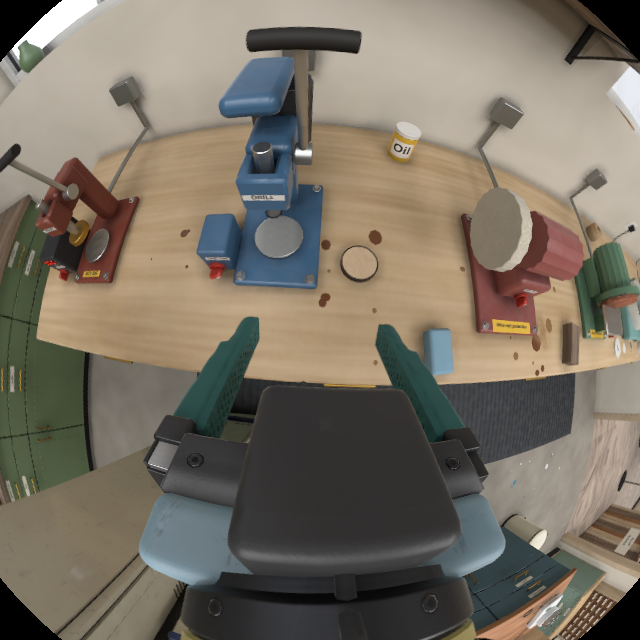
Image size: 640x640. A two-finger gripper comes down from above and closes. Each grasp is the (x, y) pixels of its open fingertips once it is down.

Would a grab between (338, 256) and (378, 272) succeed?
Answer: Yes

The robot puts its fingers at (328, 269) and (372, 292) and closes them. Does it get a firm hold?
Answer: No

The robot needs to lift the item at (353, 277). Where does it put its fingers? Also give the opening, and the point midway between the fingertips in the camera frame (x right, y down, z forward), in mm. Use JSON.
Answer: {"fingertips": [[336, 253], [380, 275]], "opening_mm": 90, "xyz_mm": [71, -102, 445]}

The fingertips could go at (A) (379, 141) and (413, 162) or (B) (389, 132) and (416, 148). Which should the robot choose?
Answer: B

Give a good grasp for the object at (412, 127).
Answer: [[389, 131], [420, 145]]

